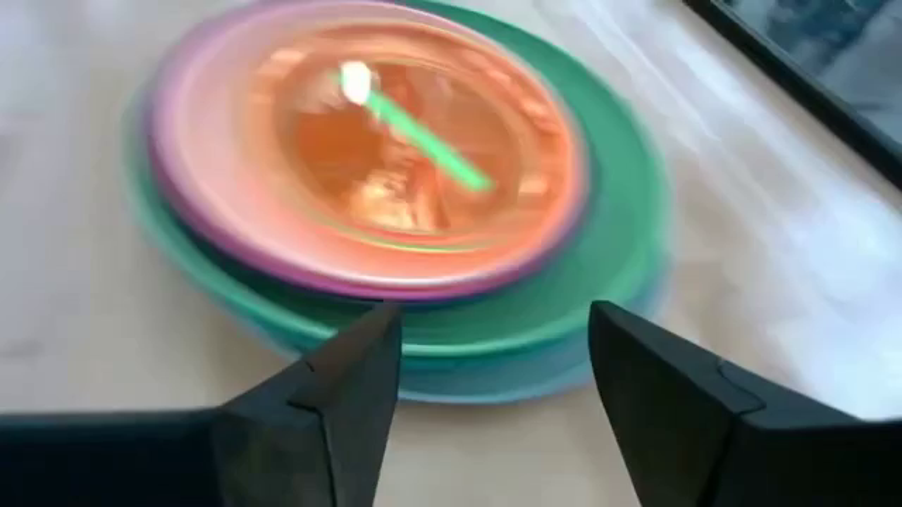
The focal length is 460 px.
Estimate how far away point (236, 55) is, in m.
0.208
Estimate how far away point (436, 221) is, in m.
0.189
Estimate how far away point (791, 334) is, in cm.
25.7
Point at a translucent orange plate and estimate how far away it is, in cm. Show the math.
Position in the image: (396, 192)
Edge pixels: (154, 149), (582, 149)
Size in pixels = 582 - 154 = 428 px
True size ≈ 18.4 cm
Distance = focal length × true size / size in pixels = 460 × 18.4 / 428 = 19.8 cm
